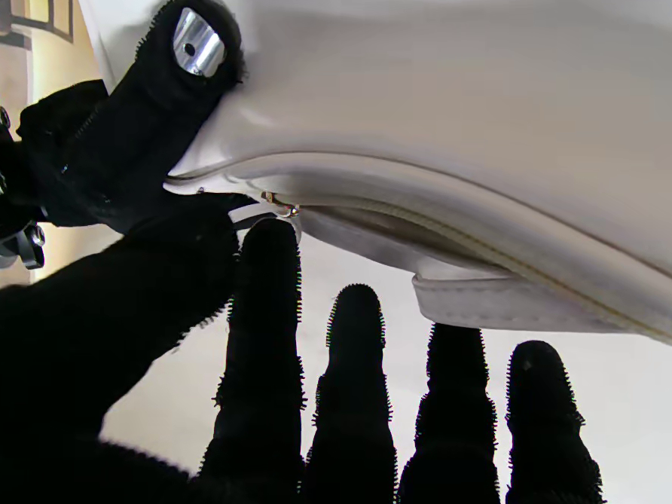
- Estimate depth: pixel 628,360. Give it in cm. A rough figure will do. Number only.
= 38
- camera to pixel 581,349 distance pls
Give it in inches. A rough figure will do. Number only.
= 16
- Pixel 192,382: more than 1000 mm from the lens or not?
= No
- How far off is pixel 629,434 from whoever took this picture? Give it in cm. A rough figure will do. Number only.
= 38
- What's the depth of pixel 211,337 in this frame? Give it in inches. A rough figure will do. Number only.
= 26
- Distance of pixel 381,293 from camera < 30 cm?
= No
